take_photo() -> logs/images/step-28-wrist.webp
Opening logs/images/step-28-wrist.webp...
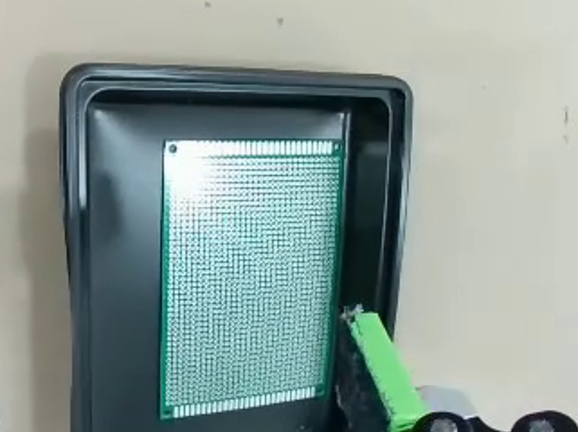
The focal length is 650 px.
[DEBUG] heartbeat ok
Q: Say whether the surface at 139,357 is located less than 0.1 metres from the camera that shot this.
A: nope
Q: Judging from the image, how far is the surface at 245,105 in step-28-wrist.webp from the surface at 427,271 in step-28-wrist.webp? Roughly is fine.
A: 0.13 metres
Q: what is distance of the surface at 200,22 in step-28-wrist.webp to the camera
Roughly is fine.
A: 0.24 metres
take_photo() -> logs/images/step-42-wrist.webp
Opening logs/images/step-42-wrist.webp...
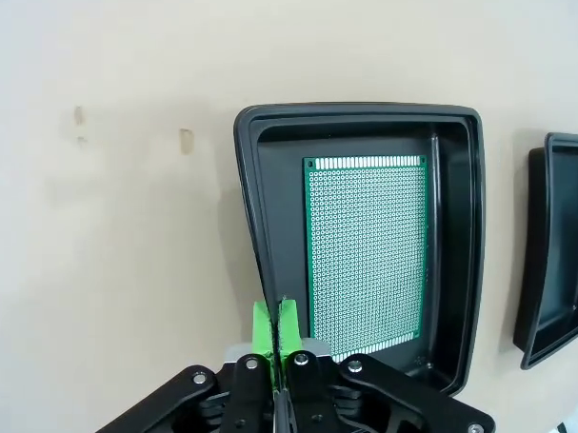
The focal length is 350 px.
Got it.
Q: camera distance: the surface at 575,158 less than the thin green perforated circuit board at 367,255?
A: nope
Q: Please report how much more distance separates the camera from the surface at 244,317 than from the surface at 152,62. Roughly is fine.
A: 0.03 metres
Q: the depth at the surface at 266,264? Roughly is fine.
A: 0.13 metres
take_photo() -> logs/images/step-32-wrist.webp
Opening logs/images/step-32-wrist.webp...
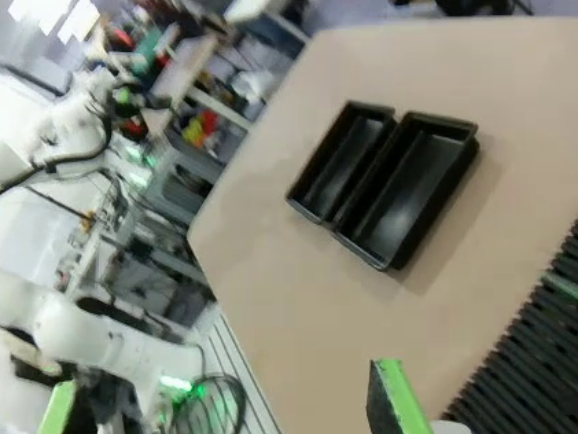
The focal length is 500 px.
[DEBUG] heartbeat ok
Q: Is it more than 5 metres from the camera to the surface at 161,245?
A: nope
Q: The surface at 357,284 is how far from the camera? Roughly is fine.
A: 0.58 metres
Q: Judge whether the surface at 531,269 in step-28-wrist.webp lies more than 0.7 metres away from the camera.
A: nope
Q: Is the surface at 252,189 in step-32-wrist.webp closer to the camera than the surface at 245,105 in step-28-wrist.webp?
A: nope
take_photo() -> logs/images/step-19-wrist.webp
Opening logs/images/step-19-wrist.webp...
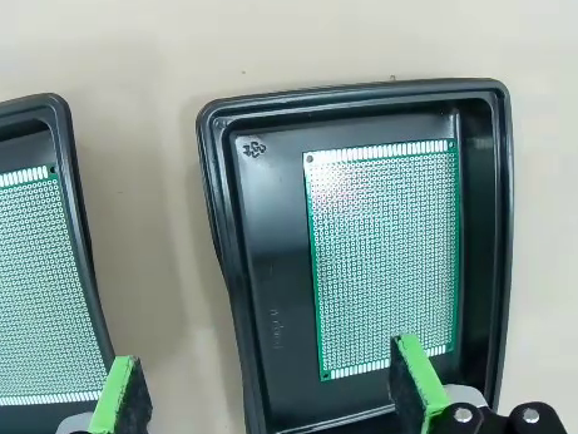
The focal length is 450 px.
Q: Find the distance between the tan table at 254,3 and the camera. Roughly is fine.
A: 0.19 metres
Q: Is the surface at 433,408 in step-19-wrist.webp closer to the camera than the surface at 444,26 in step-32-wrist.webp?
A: yep
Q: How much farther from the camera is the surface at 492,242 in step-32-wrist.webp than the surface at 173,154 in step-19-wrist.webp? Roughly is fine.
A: 0.26 metres
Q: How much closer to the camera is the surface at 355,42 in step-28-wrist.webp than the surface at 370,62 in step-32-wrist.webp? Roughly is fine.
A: 0.57 metres
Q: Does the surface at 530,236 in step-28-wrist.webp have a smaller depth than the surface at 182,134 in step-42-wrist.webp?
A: nope
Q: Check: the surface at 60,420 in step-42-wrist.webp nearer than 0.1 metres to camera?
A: nope
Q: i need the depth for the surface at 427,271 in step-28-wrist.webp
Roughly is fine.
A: 0.32 metres
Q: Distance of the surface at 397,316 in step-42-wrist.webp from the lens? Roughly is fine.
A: 0.19 metres
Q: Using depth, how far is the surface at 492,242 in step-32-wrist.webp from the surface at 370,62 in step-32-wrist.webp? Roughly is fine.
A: 0.49 metres
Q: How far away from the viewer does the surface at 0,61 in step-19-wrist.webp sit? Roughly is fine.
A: 0.17 metres
